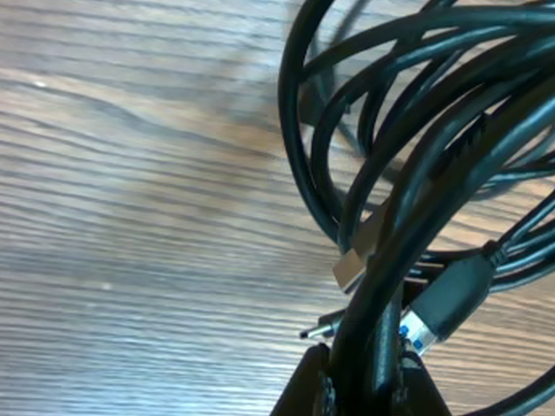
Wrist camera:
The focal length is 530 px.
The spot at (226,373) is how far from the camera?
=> Roughly 10.1 inches
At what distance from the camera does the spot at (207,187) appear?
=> Roughly 9.5 inches
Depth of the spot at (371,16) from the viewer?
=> Roughly 9.4 inches
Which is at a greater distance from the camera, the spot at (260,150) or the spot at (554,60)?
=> The spot at (260,150)
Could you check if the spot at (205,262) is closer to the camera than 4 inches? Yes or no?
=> No
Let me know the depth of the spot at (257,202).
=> Roughly 9.7 inches
